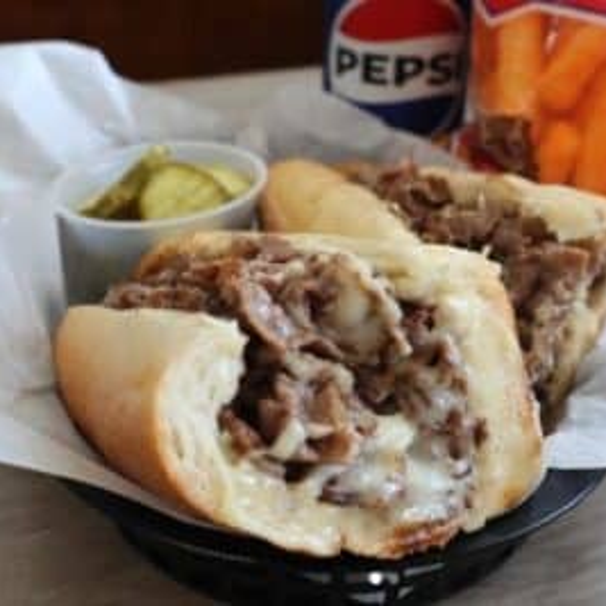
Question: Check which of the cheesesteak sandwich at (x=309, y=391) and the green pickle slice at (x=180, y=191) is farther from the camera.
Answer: the green pickle slice

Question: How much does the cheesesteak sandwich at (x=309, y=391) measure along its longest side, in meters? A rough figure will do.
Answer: 0.13 m

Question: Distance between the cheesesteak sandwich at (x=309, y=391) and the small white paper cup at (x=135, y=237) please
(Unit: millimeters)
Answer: 145 mm

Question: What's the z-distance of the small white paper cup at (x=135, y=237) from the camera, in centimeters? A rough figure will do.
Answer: 61 cm

